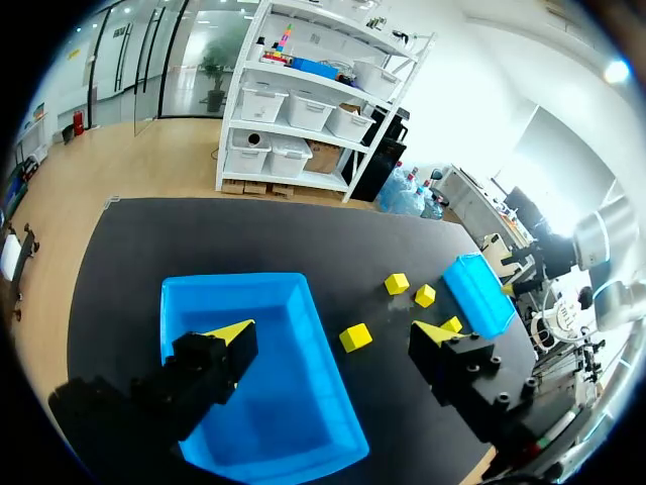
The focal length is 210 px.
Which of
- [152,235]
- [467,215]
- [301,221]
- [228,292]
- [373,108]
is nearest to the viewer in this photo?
[228,292]

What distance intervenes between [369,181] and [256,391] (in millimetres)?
1907

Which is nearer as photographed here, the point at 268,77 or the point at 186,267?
the point at 186,267

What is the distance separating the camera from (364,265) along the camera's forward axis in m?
0.411

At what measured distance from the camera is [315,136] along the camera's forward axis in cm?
131.8

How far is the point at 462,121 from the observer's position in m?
2.023

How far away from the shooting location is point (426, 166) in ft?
8.169

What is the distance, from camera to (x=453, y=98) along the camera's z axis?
5.770 feet

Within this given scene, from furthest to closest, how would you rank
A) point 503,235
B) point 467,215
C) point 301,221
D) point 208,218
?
point 467,215 → point 503,235 → point 301,221 → point 208,218

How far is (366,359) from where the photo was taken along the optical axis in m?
0.282

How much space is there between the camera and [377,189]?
1986 mm

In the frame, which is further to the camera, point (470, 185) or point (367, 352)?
point (470, 185)

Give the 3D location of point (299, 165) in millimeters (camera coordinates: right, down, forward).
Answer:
(-248, -605, 1483)

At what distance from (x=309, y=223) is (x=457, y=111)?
2.718 metres

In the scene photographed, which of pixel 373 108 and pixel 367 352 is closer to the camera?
pixel 367 352

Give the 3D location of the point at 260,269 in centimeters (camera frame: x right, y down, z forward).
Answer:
(-11.1, 3.5, 31.5)

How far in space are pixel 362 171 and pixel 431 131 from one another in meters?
1.262

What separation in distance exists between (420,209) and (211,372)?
1868 millimetres

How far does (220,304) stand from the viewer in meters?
0.233

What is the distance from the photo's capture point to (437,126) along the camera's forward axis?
2.049 metres

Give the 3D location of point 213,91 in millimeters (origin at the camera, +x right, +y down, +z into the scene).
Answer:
(-1501, -1955, 1819)

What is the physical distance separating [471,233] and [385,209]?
1.819 m

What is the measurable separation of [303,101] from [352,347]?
4.530 ft
